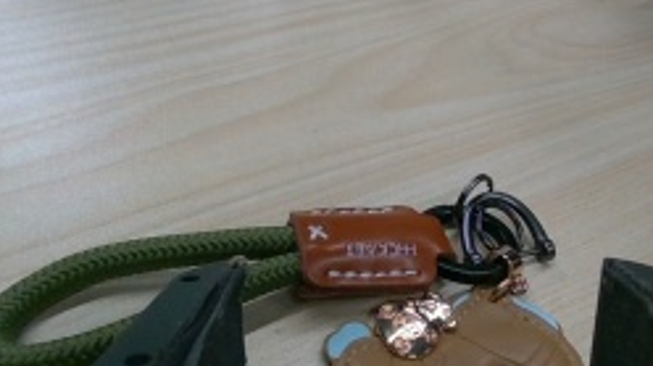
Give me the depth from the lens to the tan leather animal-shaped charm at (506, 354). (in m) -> 0.127 m
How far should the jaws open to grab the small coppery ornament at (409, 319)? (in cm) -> 1.8 cm
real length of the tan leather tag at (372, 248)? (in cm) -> 3.7 cm
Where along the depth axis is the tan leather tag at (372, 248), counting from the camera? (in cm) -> 13.2 cm
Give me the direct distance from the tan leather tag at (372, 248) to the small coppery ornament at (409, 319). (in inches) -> 0.7 in
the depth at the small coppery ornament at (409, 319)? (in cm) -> 13.1 cm
